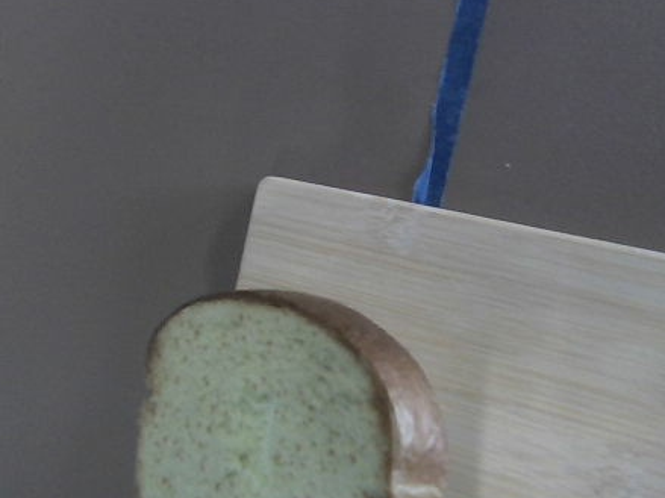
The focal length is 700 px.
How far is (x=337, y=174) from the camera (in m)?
0.247

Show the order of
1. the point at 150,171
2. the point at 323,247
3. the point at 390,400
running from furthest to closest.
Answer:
the point at 150,171 > the point at 323,247 > the point at 390,400

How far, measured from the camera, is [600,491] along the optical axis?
0.655 feet

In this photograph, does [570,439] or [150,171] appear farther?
[150,171]

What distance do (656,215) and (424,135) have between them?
77 millimetres

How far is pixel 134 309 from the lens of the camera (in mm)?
274

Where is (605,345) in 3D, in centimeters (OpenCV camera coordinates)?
(7.8, 2.8, 20.0)

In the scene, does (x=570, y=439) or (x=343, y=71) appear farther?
(x=343, y=71)

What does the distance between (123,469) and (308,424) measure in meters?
0.137

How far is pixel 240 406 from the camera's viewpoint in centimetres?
17.6

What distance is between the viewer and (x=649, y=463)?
196 mm

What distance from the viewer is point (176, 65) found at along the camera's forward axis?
0.272 m

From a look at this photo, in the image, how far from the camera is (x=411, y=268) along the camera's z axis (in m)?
0.220

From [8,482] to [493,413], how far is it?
20.3 cm

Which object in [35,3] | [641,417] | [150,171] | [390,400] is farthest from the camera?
[35,3]

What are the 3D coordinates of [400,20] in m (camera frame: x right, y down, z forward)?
(0.024, -0.080, 0.241)

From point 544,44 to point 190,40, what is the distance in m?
0.133

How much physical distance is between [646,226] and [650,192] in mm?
10

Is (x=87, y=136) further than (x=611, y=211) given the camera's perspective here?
Yes

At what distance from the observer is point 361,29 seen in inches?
9.69

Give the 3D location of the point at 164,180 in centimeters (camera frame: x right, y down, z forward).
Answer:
(-6.5, -2.7, 27.2)

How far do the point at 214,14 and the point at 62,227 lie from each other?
10.6cm

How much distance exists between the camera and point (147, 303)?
0.272 m
